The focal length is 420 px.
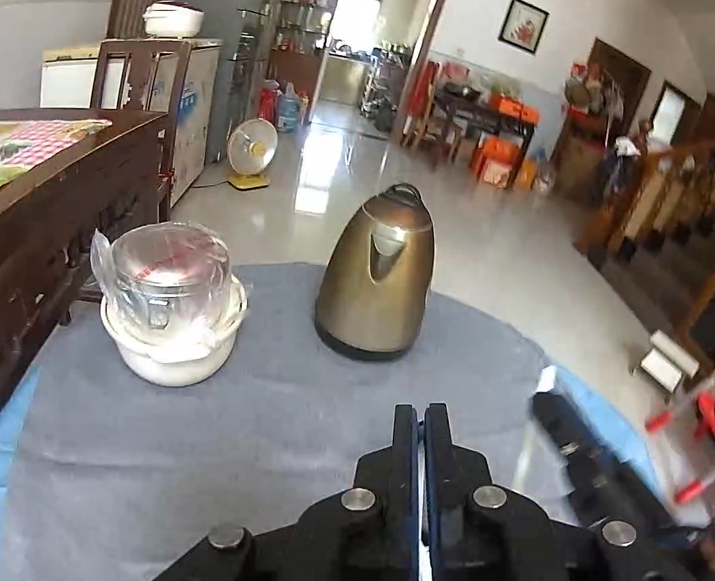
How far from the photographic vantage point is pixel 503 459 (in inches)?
17.92

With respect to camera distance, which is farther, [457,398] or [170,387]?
[457,398]

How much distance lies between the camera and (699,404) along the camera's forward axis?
1.11 m

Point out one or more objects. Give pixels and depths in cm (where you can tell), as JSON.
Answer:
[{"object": "plastic-wrapped glass container", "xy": [171, 304]}, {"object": "brass-coloured electric kettle", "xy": [376, 276], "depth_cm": 50.1}]

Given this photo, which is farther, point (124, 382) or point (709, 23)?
point (709, 23)

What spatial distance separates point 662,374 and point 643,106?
3884 millimetres

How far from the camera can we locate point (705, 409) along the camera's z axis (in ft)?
3.58

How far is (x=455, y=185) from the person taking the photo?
332.8 centimetres

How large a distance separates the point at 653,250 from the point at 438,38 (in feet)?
9.21

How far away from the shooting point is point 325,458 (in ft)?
1.38

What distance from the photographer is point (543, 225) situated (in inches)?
122.15

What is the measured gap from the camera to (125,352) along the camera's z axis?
41.6 centimetres

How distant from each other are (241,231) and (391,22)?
3.07 m

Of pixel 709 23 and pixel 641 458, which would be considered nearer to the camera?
pixel 641 458

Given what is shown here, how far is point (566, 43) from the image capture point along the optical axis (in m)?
3.42

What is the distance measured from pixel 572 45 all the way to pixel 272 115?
3.15 metres

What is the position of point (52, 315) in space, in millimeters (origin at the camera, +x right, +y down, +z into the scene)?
(-427, 28, 465)

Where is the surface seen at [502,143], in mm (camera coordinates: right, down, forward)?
(1326, -1403, 3590)
